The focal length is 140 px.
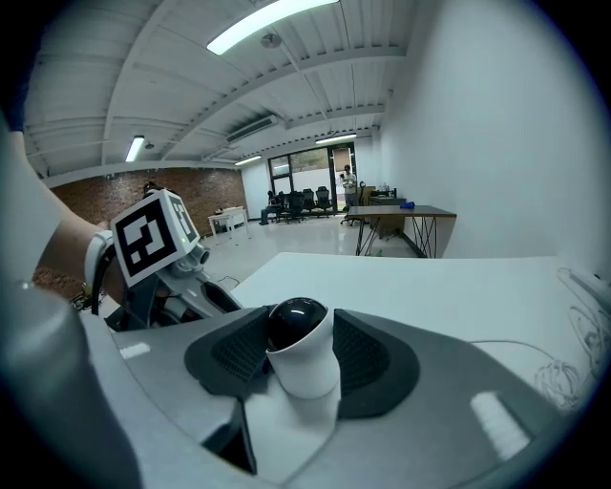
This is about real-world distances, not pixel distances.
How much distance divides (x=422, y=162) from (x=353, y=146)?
346.1 cm

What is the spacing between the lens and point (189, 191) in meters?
3.75

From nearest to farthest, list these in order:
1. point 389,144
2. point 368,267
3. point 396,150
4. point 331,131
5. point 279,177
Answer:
point 368,267, point 396,150, point 389,144, point 331,131, point 279,177

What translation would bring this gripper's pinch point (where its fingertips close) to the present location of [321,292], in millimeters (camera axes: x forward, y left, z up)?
(189, -46, -59)

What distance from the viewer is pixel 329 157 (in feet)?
14.84

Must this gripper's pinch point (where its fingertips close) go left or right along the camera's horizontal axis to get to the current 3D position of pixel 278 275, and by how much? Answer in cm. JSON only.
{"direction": "left", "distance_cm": 5.9}

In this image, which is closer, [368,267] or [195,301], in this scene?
[195,301]

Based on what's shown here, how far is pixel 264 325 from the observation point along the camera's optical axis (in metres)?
0.09

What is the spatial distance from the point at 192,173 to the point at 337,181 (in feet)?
15.90

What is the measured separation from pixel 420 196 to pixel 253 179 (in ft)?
17.28

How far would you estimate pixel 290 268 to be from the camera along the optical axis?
1.345ft

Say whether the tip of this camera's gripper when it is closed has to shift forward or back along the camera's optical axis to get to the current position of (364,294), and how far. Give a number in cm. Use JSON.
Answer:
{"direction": "forward", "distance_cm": 16.3}

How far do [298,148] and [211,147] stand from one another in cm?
278.3

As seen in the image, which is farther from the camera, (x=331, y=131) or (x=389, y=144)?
(x=331, y=131)

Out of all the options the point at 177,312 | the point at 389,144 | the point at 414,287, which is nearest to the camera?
the point at 177,312

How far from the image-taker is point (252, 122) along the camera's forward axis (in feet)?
9.42

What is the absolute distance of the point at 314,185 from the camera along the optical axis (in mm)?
4938

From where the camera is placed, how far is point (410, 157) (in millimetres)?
1706

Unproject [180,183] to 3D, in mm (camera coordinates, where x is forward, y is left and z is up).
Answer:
(3469, 3687, 1706)

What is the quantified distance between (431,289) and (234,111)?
376.9 cm

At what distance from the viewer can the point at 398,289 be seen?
25.9cm

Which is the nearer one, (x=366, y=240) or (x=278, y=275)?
(x=278, y=275)

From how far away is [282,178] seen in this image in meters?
4.96

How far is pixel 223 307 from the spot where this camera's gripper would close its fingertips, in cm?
11.4

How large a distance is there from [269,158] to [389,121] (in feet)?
13.09

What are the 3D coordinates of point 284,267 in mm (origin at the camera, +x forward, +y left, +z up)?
(420, 52, -82)

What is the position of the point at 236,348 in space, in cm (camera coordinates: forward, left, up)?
(6.3, 3.5, -5.8)
